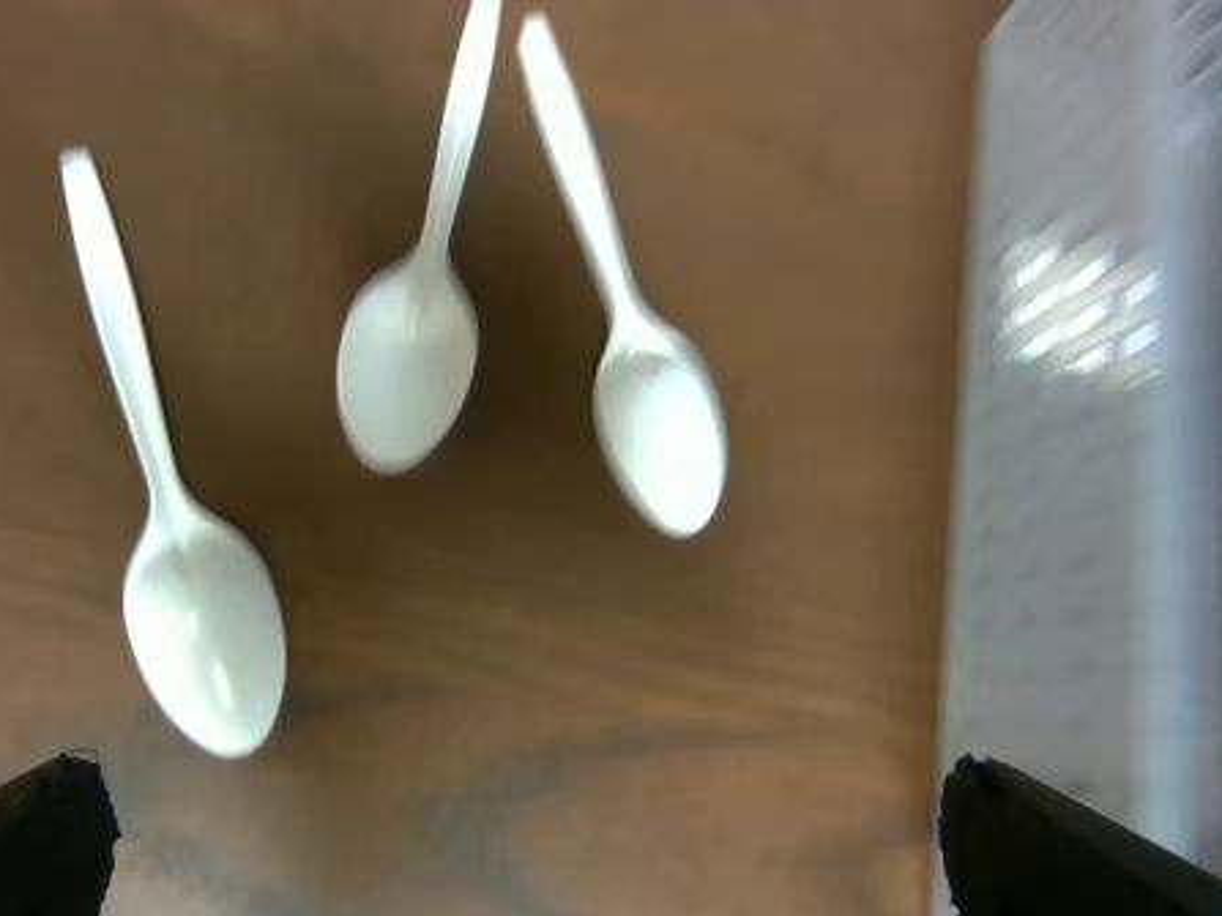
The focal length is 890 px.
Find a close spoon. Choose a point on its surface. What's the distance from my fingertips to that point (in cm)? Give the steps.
Where the fingertips would meet: pixel (510, 808), depth ~ 9.5 cm
Close spoon: pixel (198, 589), depth ~ 22.6 cm
Ahead = object depth - fingertip depth = 22.6 - 9.5 = 13.1 cm
Right of the fingertips ~ -8.1 cm
Down from the fingertips ~ -0.9 cm
Straight-line distance = sqrt(ahead**2 + right**2 + down**2) = sqrt(13.1**2 + (-8.1)**2 + (-0.9)**2) = 15.4 cm
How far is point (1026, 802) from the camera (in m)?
0.08
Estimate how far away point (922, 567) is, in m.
0.28
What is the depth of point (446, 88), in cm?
27.8
